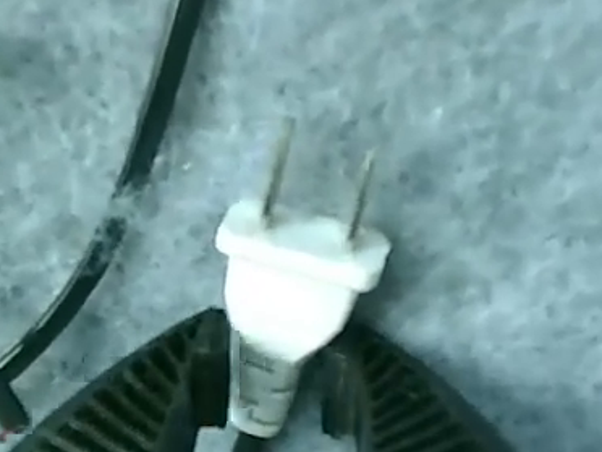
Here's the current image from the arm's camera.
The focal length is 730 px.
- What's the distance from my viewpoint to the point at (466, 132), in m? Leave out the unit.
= 0.127
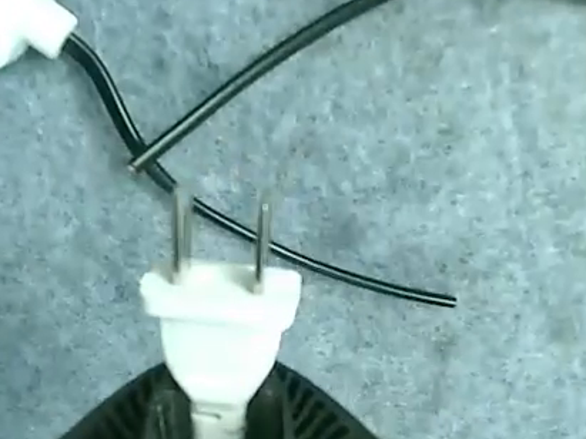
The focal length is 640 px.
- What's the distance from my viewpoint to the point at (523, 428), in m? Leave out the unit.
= 0.211
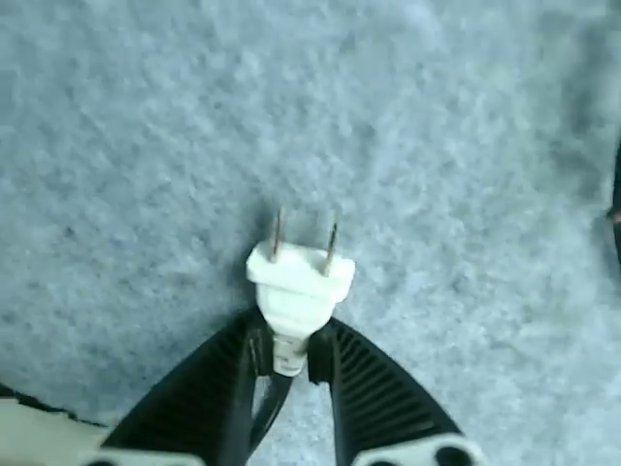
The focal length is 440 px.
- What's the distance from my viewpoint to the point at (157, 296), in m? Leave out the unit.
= 0.118
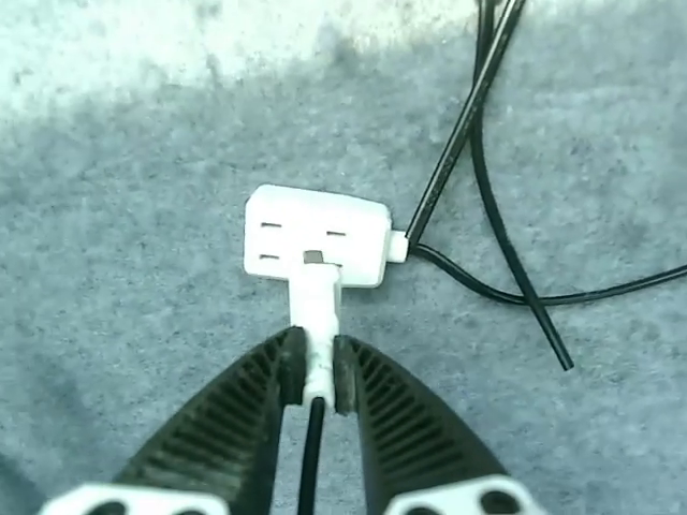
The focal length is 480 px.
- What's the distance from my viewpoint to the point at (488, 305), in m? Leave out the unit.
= 0.187
